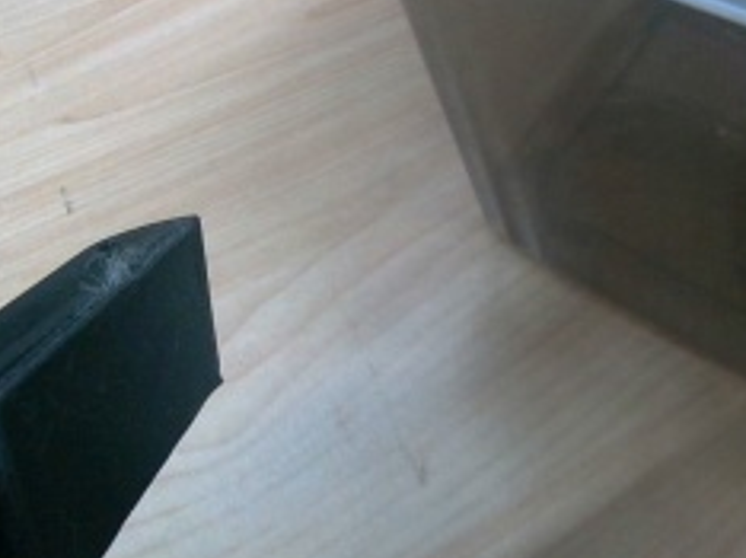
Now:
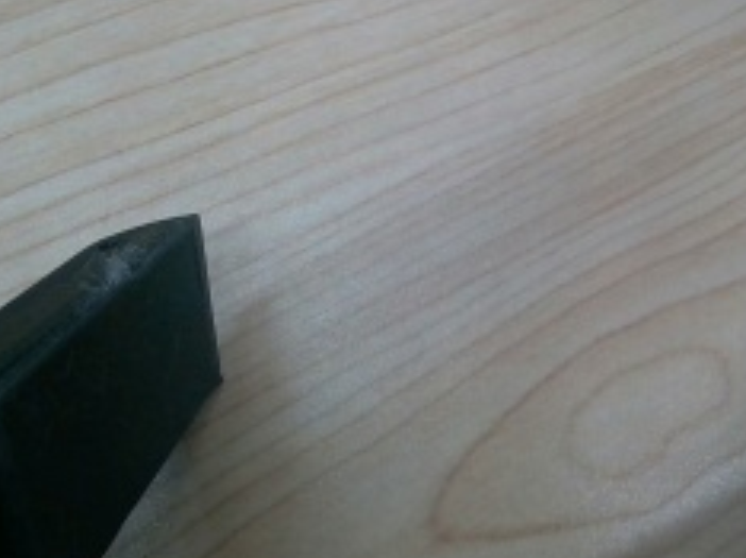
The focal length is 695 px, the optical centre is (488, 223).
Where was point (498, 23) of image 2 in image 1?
[273, 535]
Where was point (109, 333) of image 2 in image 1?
on the gripper
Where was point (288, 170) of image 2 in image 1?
out of view
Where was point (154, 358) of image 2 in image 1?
on the gripper
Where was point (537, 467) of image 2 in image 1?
out of view
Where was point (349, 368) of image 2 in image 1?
out of view
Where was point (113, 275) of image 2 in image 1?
on the gripper
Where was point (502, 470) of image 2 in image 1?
out of view
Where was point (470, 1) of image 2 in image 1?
[255, 513]
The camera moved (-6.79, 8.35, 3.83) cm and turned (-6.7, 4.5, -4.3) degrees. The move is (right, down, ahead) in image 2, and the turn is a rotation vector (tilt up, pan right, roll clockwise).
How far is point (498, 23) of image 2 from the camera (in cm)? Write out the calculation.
Same point in image 1: (273, 535)
Lens distortion: small
With the camera's turn undone = (273, 535) rotated by (6.7, -4.5, 4.3) degrees = (203, 431)
Disparity in y = 431 - 23 = 408 px
Pixels from centre = 431 - 223 = 208 px
Depth = (focal length · move down - pixels from centre · move ahead) / disparity = (695 · 8.35 - 208 · 3.83) / 408 = (5803.25 - 796.64) / 408 = 5006.61 / 408 = 12.3 cm
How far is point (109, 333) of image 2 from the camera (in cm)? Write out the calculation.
Same point in image 1: it moves with the camera, so can't triangulate
Depth by eye ≈ 6.7 cm
